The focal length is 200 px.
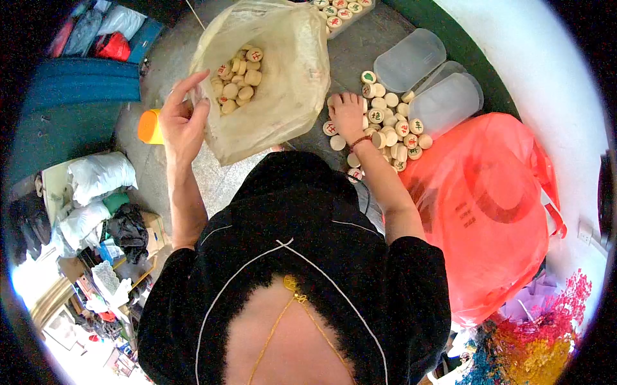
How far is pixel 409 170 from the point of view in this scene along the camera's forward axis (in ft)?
1.603

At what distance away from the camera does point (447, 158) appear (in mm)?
398

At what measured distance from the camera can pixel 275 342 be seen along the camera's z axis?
0.124m

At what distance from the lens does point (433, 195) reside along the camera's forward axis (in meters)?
0.418

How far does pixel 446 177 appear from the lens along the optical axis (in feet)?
1.303

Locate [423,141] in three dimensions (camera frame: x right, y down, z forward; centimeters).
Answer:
(29.8, -15.6, 45.7)

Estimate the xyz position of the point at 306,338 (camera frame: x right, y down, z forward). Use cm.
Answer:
(-0.5, 11.1, 12.9)

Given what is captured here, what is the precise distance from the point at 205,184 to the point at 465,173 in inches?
62.21

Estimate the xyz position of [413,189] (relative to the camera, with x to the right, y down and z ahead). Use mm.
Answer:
(259, -27, 460)

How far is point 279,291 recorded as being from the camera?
16.0 centimetres

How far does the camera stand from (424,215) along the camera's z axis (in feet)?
1.400

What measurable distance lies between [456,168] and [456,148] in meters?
0.053

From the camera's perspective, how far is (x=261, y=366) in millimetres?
108

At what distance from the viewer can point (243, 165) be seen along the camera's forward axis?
1322 mm
